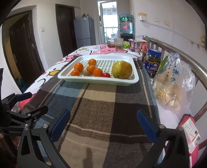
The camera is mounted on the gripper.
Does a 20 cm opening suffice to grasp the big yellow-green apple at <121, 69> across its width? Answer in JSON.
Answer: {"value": true}
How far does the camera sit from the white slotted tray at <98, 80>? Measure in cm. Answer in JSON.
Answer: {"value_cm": 25.1}
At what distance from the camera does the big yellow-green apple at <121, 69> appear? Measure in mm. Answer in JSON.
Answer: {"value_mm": 235}
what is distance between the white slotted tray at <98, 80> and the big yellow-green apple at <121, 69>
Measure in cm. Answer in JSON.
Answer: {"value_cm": 8.1}
